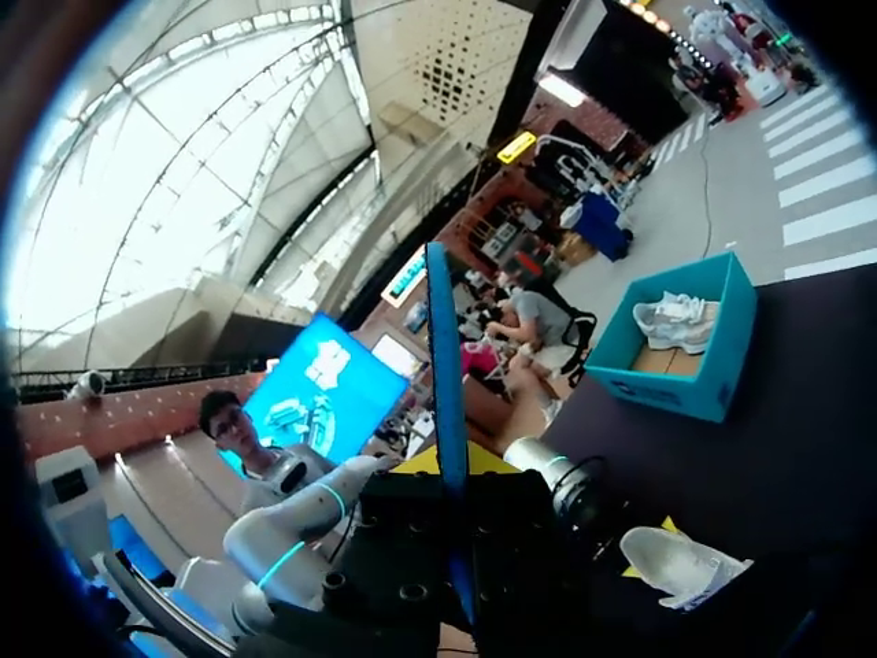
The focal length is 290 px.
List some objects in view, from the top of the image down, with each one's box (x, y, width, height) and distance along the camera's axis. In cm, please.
1. yellow lit sign: [497, 130, 40, 34], 518.5 cm
2. blue bin: [573, 193, 56, 69], 297.5 cm
3. cardboard box: [556, 232, 40, 34], 430.0 cm
4. white sneaker: [633, 292, 86, 63], 47.1 cm
5. black chair: [560, 310, 37, 78], 194.1 cm
6. blue screen: [244, 314, 164, 149], 138.0 cm

